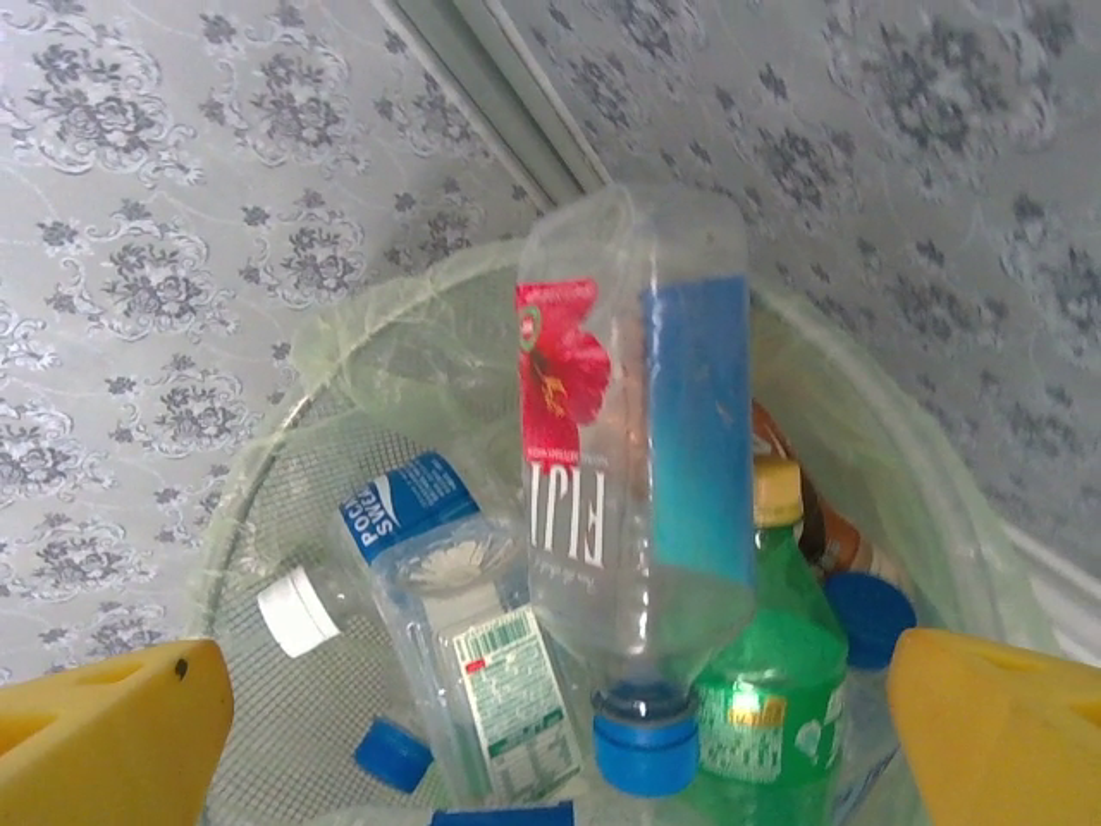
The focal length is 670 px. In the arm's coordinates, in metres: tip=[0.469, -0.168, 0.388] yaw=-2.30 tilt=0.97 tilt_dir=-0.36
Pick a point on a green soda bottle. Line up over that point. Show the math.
Green soda bottle: pixel (769, 689)
Spot straight below the gripper: (762, 695)
Gap right in the image ≈ 0.001 m
Gap up in the image ≈ 0.001 m
Image right, in the arm's axes = (cos(yaw), sin(yaw)) = (cos(-2.30), sin(-2.30)) = (-0.666, -0.746)
Image up, in the arm's axes = (-sin(yaw), cos(yaw)) = (0.746, -0.666)
Move = gap right · image right + gap up · image up = 0.001 · (-0.666, -0.746) + 0.001 · (0.746, -0.666) = (0.000, -0.001) m
Goal = tip + move = (0.469, -0.168) + (0.000, -0.001) = (0.469, -0.169) m
Length of the move = √(0.000² + (-0.001)²) = 0.001 m
Already lined up (within 0.02 m)? 0.001 < 0.02, so yes
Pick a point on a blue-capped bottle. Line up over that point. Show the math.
Blue-capped bottle: pixel (632, 291)
Spot straight below the gripper: (762, 695)
Gap right in the image ≈ 0.002 m
Gap up in the image ≈ 0.083 m
Image right, in the arm's axes = (cos(yaw), sin(yaw)) = (cos(-2.30), sin(-2.30)) = (-0.666, -0.746)
Image up, in the arm's axes = (-sin(yaw), cos(yaw)) = (0.746, -0.666)
Move = gap right · image right + gap up · image up = 0.002 · (-0.666, -0.746) + 0.083 · (0.746, -0.666) = (0.061, -0.057) m
Goal = tip + move = (0.469, -0.168) + (0.061, -0.057) = (0.530, -0.225) m
Length of the move = √(0.061² + (-0.057)²) = 0.083 m
Already lined up (within 0.02 m)? 0.083 ≥ 0.02, so no
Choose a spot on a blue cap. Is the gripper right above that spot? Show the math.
Blue cap: pixel (391, 756)
Spot straight below the gripper: (762, 695)
Gap right in the image ≈ -0.159 m
Gap up in the image ≈ -0.017 m
Image right, in the arm's axes = (cos(yaw), sin(yaw)) = (cos(-2.30), sin(-2.30)) = (-0.666, -0.746)
Image up, in the arm's axes = (-sin(yaw), cos(yaw)) = (0.746, -0.666)
Move = gap right · image right + gap up · image up = -0.159 · (-0.666, -0.746) + (-0.017) · (0.746, -0.666) = (0.093, 0.130) m
Goal = tip + move = (0.469, -0.168) + (0.093, 0.130) = (0.562, -0.038) m
Length of the move = √(0.093² + 0.130²) = 0.160 m
Lined up (within 0.02 m)? 0.160 ≥ 0.02, so no
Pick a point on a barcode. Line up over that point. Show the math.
Barcode: pixel (513, 628)
Spot straight below the gripper: (762, 695)
Gap right in the image ≈ -0.065 m
Gap up in the image ≈ 0.021 m
Image right, in the arm's axes = (cos(yaw), sin(yaw)) = (cos(-2.30), sin(-2.30)) = (-0.666, -0.746)
Image up, in the arm's axes = (-sin(yaw), cos(yaw)) = (0.746, -0.666)
Move = gap right · image right + gap up · image up = -0.065 · (-0.666, -0.746) + 0.021 · (0.746, -0.666) = (0.059, 0.035) m
Goal = tip + move = (0.469, -0.168) + (0.059, 0.035) = (0.528, -0.133) m
Length of the move = √(0.059² + 0.035²) = 0.069 m
Already lined up (within 0.02 m)? 0.069 ≥ 0.02, so no
